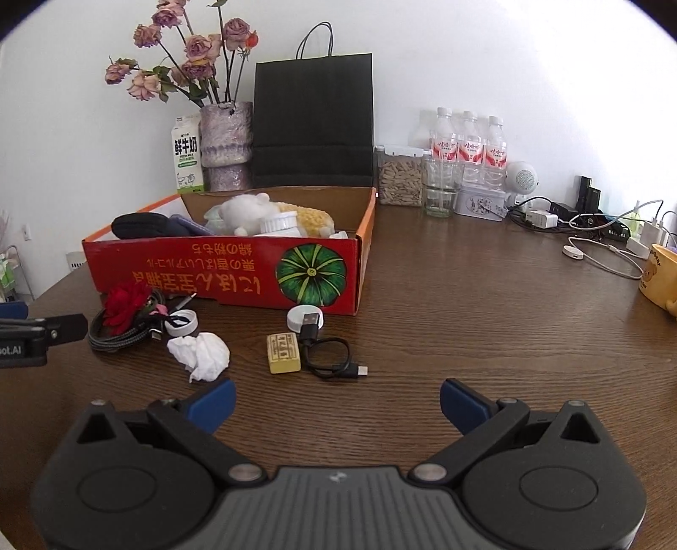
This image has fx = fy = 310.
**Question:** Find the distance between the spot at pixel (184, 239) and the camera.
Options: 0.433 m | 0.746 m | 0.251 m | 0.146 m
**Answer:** 0.251 m

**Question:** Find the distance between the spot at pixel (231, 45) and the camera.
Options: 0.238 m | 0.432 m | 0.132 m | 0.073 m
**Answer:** 0.432 m

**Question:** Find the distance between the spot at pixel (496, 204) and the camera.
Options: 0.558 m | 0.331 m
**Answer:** 0.558 m

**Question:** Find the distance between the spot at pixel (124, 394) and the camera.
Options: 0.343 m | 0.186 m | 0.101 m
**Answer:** 0.186 m

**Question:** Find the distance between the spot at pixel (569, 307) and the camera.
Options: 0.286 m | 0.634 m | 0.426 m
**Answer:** 0.286 m

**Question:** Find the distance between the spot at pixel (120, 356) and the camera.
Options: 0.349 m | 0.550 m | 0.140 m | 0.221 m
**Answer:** 0.221 m

